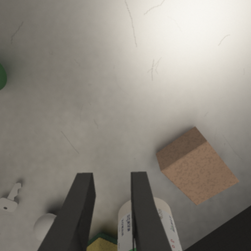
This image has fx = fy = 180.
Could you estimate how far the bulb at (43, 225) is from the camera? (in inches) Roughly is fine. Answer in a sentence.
The depth of the bulb at (43, 225) is 8 inches.
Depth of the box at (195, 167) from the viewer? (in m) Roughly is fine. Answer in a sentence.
Measured from the camera, the box at (195, 167) is 0.15 metres away.
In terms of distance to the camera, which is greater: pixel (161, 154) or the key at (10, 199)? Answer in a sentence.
In terms of distance to the camera, between pixel (161, 154) and the key at (10, 199) the larger belongs to the key at (10, 199).
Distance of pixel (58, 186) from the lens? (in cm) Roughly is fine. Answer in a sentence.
Pixel (58, 186) is at a depth of 19 centimetres.
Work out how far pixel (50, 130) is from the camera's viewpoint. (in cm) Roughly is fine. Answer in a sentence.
From the lens, pixel (50, 130) is about 16 centimetres away.
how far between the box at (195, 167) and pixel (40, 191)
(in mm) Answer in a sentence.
The box at (195, 167) and pixel (40, 191) are 166 millimetres apart.
